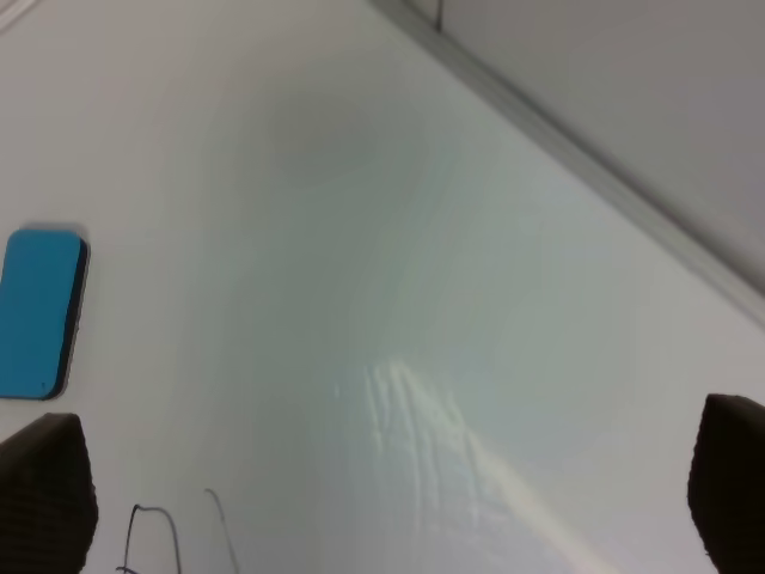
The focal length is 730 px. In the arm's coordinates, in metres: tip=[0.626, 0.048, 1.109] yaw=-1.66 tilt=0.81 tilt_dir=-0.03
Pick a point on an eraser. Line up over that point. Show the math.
Eraser: pixel (42, 315)
Where the gripper would land: (402, 566)
Error right in the image ~ -0.231 m
Error up in the image ~ 0.153 m
Image right, in the arm's axes = (cos(yaw), sin(yaw)) = (cos(-1.66), sin(-1.66)) = (-0.089, -0.996)
Image up, in the arm's axes = (-sin(yaw), cos(yaw)) = (0.996, -0.089)
Move = error right * image right + error up * image up = -0.231 * (-0.089, -0.996) + 0.153 * (0.996, -0.089) = (0.173, 0.216) m
Target = tip + move = (0.626, 0.048) + (0.173, 0.216) = (0.799, 0.264) m
Length of the move = sqrt(0.173**2 + 0.216**2) = 0.277 m
Lined up before moving (within 0.02 m)? 0.277 >= 0.02, so no
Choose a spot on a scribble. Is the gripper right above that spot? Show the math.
Scribble: pixel (176, 531)
Where the gripper would land: (402, 566)
Error right in the image ~ -0.133 m
Error up in the image ~ 0.020 m
Image right, in the arm's axes = (cos(yaw), sin(yaw)) = (cos(-1.66), sin(-1.66)) = (-0.089, -0.996)
Image up, in the arm's axes = (-sin(yaw), cos(yaw)) = (0.996, -0.089)
Move = error right * image right + error up * image up = -0.133 * (-0.089, -0.996) + 0.020 * (0.996, -0.089) = (0.032, 0.131) m
Target = tip + move = (0.626, 0.048) + (0.032, 0.131) = (0.658, 0.179) m
Length of the move = sqrt(0.032**2 + 0.131**2) = 0.135 m
Lined up (within 0.02 m)? 0.135 >= 0.02, so no
